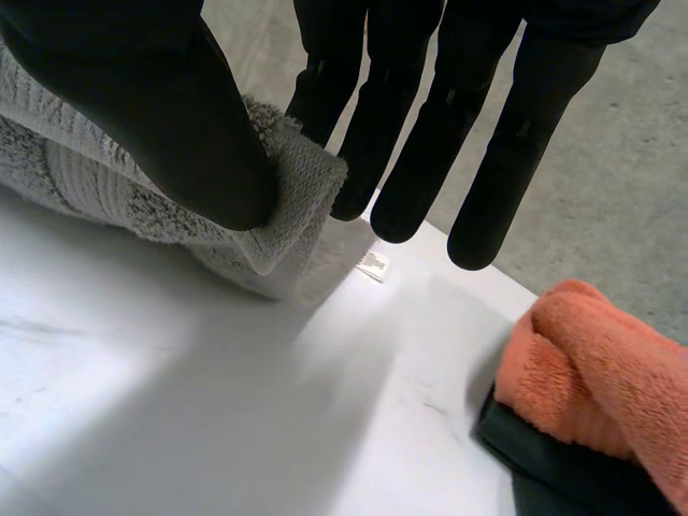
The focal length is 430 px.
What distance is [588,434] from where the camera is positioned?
0.21 m

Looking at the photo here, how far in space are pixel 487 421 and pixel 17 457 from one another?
21.2cm

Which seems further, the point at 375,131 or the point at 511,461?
the point at 511,461

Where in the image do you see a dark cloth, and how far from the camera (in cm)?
(549, 457), 22.0 cm

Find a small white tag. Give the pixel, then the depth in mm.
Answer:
(373, 262), 379 mm

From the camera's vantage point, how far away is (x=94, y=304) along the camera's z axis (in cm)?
18.3

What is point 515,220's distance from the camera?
57.9cm

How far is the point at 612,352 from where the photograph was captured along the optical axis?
19.9 centimetres

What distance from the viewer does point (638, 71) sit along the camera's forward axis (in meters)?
0.49

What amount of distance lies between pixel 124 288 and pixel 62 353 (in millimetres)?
46

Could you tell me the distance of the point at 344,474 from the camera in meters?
0.18

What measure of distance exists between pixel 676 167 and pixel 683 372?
44.9cm

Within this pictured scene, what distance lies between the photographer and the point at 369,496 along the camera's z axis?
178 millimetres

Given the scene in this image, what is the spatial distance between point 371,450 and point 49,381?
136 millimetres

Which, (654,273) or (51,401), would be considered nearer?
(51,401)

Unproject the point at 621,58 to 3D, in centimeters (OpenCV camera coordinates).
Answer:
(32.8, -22.8, 48.8)

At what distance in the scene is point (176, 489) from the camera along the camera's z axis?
14.1 centimetres

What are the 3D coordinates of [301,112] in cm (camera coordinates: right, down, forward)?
(-1.2, -4.3, 12.7)

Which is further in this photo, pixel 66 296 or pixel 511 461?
pixel 511 461
